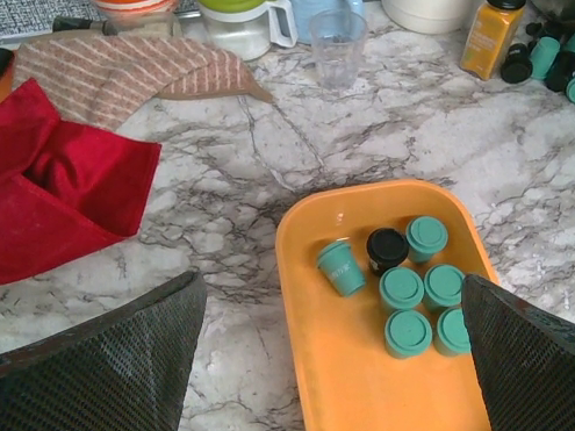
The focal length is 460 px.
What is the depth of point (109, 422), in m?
0.090
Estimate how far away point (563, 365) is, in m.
0.082
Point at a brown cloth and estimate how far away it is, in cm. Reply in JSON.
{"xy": [98, 79], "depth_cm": 47.7}
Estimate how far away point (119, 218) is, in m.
0.436
